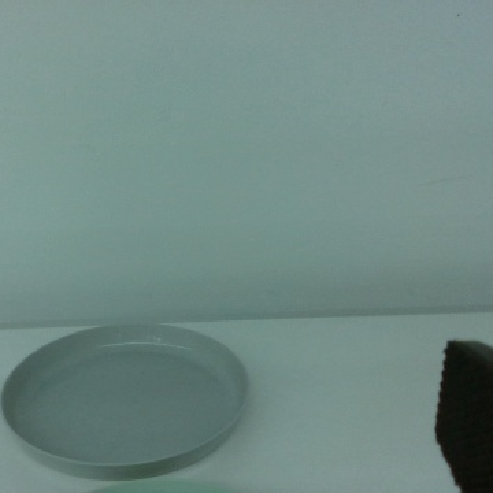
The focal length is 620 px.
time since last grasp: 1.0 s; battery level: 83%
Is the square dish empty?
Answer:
It's empty, but round, not square.
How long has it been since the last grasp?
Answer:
1.0 s
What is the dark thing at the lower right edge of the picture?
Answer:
It looks like part of the gripper, with a rough, ridged edge.
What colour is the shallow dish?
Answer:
The shallow dish is grey.
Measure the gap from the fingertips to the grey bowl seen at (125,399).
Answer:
395 mm
